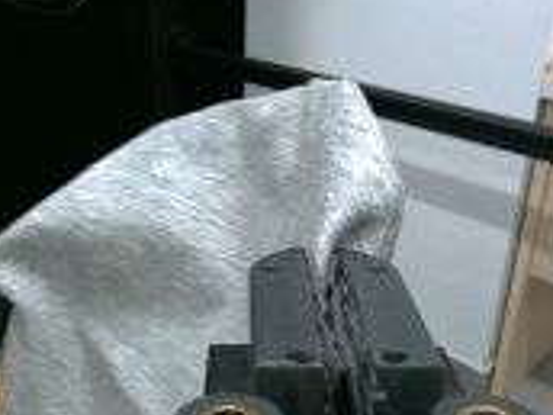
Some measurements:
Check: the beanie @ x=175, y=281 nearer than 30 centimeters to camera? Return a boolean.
true
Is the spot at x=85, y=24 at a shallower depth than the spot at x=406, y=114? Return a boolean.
false
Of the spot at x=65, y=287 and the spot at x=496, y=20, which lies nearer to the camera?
the spot at x=65, y=287
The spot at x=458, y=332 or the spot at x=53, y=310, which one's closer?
the spot at x=53, y=310
